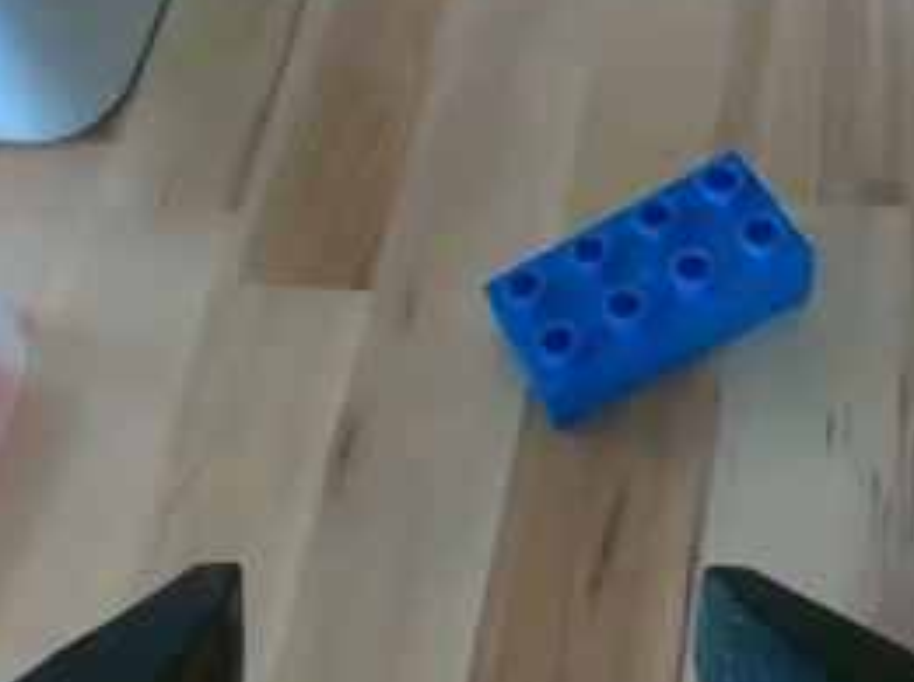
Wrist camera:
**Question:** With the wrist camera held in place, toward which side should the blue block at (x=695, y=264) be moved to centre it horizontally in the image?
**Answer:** left

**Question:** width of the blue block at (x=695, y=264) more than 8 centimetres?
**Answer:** nope

